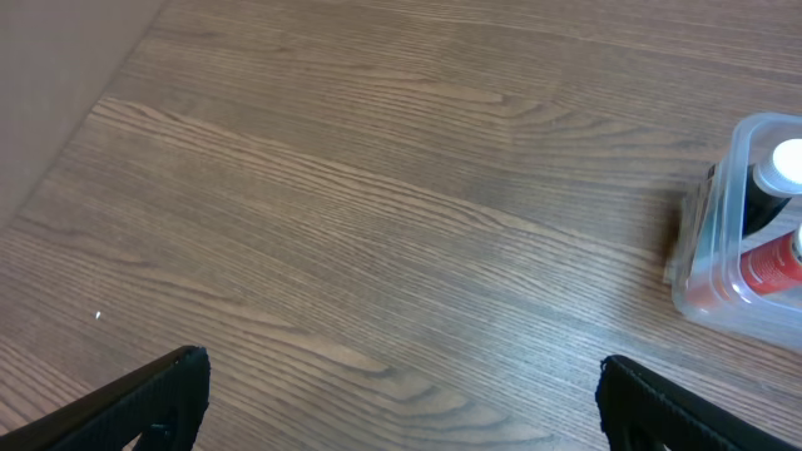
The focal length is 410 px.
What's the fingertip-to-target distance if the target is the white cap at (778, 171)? 26.5 centimeters
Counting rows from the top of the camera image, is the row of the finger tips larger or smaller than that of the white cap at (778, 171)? larger
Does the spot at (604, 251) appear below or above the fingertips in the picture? above
